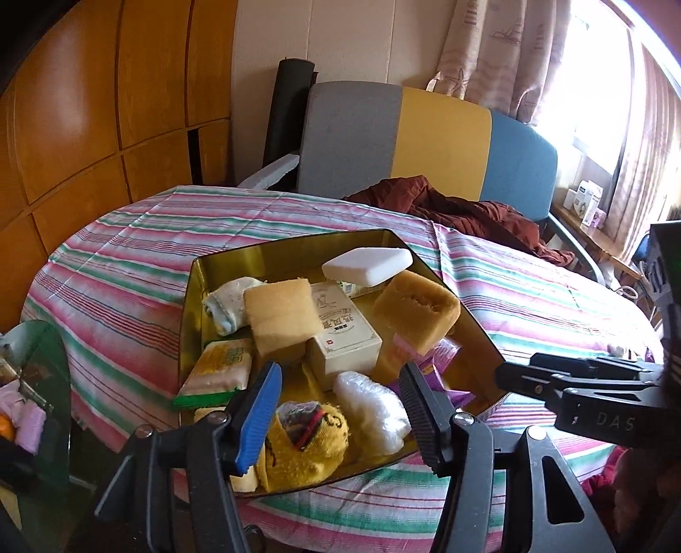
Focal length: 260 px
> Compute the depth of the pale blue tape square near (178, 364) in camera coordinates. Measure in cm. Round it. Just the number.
Not in the image
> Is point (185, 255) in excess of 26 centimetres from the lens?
Yes
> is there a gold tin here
Yes
